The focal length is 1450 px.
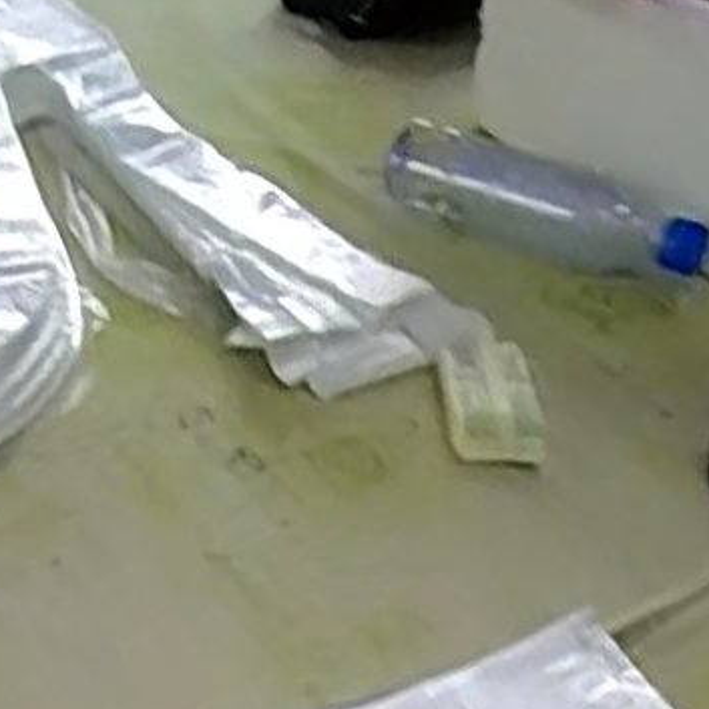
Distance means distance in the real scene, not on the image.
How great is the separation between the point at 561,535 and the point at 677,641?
0.237ft

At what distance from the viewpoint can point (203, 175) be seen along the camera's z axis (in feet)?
3.001

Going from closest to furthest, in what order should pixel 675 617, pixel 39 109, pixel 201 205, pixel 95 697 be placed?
pixel 95 697
pixel 675 617
pixel 201 205
pixel 39 109

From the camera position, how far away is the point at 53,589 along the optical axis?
630 mm

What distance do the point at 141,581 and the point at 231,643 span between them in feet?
0.209

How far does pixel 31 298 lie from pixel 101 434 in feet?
0.299

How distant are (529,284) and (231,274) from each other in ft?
0.611

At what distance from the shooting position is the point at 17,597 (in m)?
0.623

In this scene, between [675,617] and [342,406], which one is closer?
[675,617]

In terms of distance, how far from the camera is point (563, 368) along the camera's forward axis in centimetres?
80.3

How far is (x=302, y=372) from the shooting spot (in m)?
0.762

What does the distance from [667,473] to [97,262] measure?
1.207ft

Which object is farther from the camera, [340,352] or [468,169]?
[468,169]

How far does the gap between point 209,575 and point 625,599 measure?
17.9cm

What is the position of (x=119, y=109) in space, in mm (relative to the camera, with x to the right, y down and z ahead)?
(-165, -173, 1005)

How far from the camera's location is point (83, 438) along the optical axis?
0.710 metres

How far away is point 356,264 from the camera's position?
32.81 inches

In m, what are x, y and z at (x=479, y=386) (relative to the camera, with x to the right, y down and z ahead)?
(0.063, 0.016, 0.745)

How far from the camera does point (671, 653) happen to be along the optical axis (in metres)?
0.620

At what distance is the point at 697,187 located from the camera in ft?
3.502

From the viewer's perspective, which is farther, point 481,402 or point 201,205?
point 201,205

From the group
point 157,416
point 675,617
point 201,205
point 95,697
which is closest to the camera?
point 95,697

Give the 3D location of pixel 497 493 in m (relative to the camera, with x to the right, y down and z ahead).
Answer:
(0.067, 0.066, 0.702)
